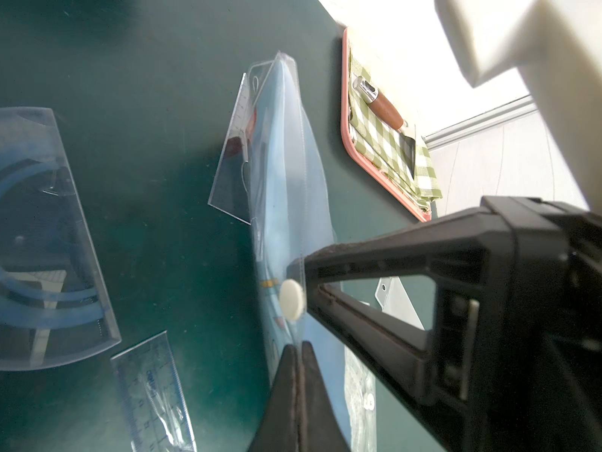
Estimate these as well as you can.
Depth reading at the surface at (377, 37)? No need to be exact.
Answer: 416 mm
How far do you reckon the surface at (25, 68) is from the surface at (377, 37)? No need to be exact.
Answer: 460 mm
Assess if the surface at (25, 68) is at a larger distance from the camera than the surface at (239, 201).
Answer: nope
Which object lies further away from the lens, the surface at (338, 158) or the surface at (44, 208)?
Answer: the surface at (338, 158)
